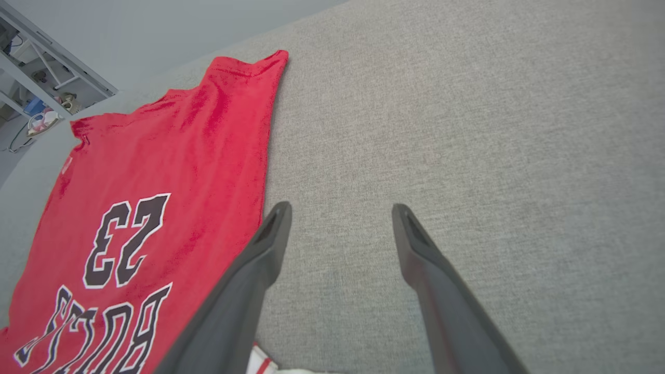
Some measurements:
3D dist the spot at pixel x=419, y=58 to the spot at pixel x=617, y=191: 16.7 centimetres
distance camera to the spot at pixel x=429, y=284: 7.2 centimetres
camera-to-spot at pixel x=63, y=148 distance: 38.9 centimetres
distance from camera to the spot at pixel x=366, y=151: 19.3 centimetres
